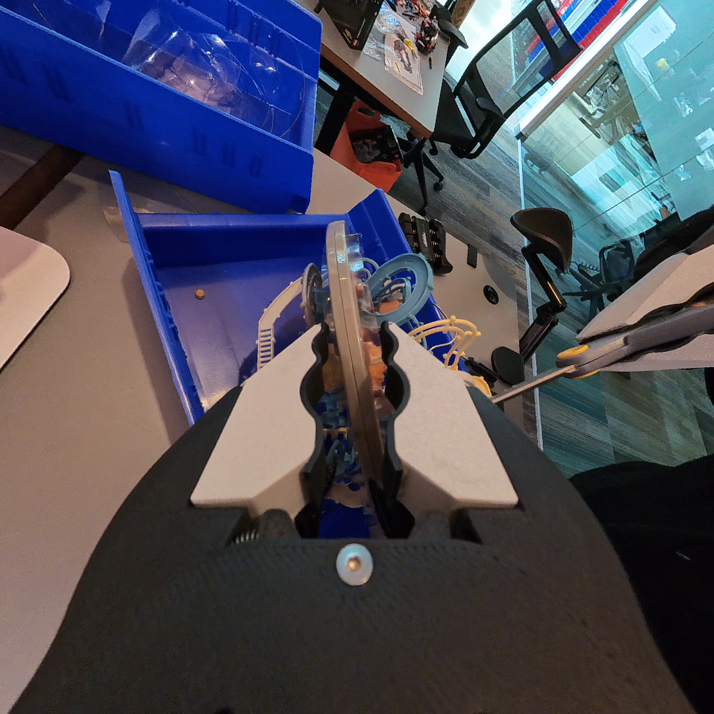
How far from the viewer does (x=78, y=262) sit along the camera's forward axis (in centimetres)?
24.3

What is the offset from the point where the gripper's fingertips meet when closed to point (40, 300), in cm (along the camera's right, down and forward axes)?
(-23.4, -2.6, 7.0)

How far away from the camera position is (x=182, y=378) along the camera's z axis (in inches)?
6.48

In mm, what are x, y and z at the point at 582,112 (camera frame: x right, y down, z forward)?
(2328, -2528, 3092)

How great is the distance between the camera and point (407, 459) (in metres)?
0.071

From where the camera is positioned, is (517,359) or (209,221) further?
(517,359)

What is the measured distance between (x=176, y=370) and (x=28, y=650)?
0.184 metres

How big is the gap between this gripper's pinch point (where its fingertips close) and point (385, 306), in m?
0.044

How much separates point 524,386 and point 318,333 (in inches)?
5.19

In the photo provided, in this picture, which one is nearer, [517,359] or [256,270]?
[256,270]

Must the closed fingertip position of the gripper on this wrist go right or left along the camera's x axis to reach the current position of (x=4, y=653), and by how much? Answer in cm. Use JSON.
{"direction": "left", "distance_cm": 19.7}

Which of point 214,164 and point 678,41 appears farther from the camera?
point 678,41

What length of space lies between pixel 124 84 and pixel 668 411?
14.334 feet

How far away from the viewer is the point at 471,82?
1.822m

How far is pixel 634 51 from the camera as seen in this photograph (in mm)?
2422

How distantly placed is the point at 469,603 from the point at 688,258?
8.50 inches

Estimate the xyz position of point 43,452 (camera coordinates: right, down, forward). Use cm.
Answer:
(-20.9, 6.3, 19.9)

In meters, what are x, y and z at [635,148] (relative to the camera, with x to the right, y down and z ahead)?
(2.608, -1.957, 2.807)

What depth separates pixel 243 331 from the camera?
0.935ft

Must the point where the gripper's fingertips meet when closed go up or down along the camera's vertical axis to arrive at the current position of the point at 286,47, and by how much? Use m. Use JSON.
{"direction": "up", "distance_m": 0.344}

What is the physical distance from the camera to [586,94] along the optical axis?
2978 mm

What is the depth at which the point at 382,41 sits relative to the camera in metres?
1.269

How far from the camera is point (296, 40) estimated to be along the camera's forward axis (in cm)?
34.2

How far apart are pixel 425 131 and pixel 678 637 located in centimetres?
155.0

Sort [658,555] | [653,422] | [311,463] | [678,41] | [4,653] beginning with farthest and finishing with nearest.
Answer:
[653,422], [678,41], [658,555], [4,653], [311,463]

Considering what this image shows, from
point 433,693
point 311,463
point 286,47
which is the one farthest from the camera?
point 286,47

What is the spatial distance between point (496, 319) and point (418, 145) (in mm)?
2010
